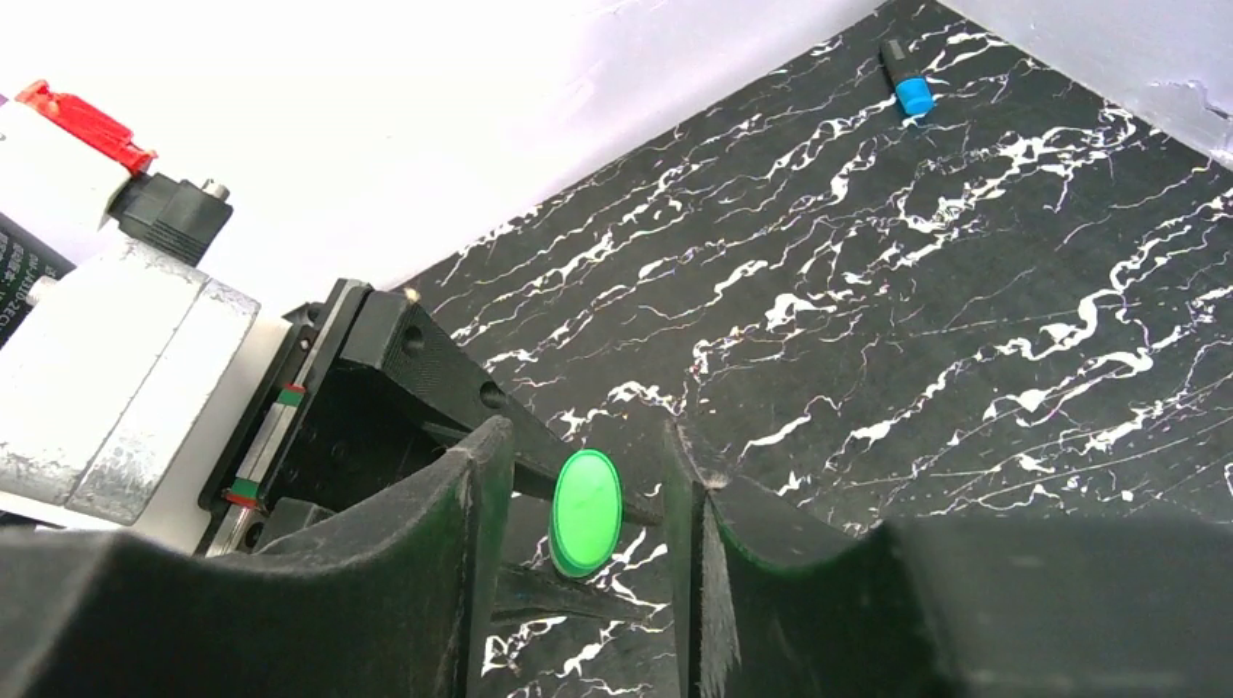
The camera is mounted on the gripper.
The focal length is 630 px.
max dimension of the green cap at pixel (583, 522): 3.3 centimeters.
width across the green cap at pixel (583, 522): 1.9 centimeters.
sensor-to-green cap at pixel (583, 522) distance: 16.4 centimeters.
